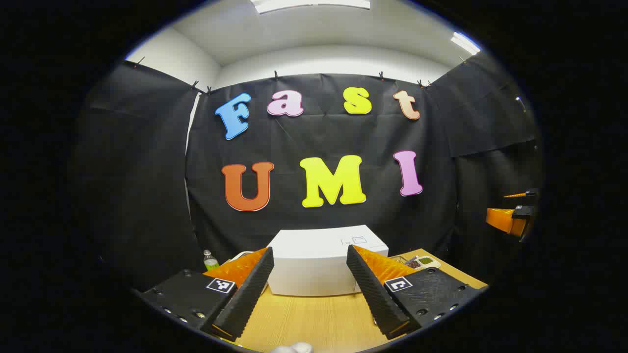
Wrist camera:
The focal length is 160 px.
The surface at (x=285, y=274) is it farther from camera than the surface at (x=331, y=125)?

No.

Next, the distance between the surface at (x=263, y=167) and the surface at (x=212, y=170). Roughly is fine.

Roughly 321 mm.

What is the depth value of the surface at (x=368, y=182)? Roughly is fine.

843 mm or so.

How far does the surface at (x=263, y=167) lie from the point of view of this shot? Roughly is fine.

Approximately 833 mm.

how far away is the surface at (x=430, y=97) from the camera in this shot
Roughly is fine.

Depth: 884 mm.

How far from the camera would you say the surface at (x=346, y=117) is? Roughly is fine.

875 mm.

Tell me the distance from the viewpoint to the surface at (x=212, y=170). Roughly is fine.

I'd estimate 792 mm.

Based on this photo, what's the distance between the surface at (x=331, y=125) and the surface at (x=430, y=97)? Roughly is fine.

Roughly 1000 mm.

